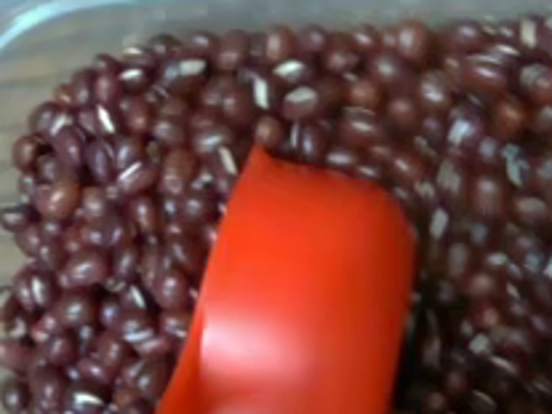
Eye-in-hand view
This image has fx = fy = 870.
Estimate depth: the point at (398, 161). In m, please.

The depth is 0.156 metres.

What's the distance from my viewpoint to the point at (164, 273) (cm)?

14.6 centimetres.

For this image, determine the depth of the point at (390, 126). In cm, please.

That's 15.6 centimetres.

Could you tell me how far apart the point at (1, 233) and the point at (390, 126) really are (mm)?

It comes to 73 millimetres.

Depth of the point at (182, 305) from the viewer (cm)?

14.5 centimetres from the camera.

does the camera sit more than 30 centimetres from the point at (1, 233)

No

